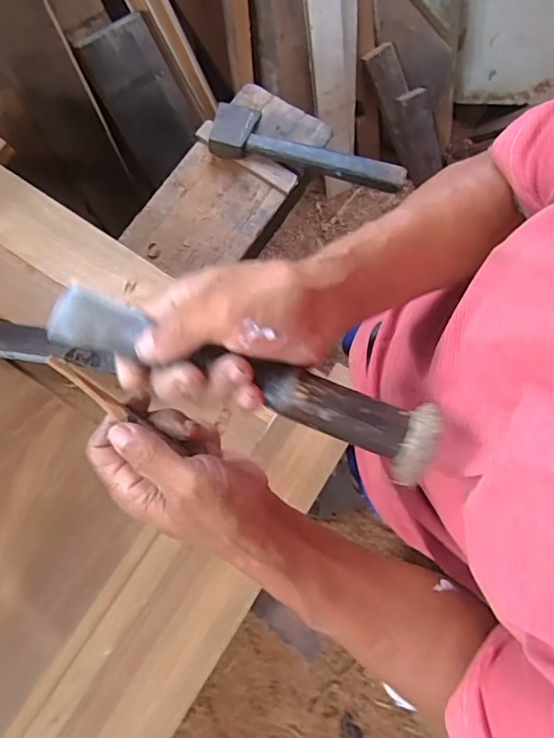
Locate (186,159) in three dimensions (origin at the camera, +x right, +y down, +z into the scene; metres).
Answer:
(-0.157, -0.368, 0.907)

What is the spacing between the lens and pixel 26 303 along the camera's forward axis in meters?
0.795

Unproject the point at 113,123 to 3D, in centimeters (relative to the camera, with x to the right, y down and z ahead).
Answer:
(-34.0, -51.4, 107.6)

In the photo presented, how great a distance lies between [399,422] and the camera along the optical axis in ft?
1.079

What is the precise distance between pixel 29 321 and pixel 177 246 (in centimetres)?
24.8

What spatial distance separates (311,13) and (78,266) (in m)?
0.782

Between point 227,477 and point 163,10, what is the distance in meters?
1.003

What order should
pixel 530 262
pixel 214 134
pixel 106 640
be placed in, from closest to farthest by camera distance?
pixel 530 262, pixel 106 640, pixel 214 134

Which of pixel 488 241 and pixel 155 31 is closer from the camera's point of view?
pixel 488 241

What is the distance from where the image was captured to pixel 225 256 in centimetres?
87.3

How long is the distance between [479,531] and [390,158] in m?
1.348

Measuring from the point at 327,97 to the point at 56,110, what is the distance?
626 mm

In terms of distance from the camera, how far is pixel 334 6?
43.46 inches

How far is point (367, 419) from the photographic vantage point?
0.329 m

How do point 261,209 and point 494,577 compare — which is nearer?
point 494,577

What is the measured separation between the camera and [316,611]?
0.382 meters

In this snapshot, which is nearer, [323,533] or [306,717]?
[323,533]

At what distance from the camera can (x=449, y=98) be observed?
4.298ft

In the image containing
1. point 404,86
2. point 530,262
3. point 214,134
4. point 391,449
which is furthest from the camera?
point 404,86

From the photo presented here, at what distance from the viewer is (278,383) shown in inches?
13.09

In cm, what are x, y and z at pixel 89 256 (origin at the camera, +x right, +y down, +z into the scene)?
(-28.0, -17.3, 80.8)

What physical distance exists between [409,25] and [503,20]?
0.272m

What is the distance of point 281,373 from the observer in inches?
13.19
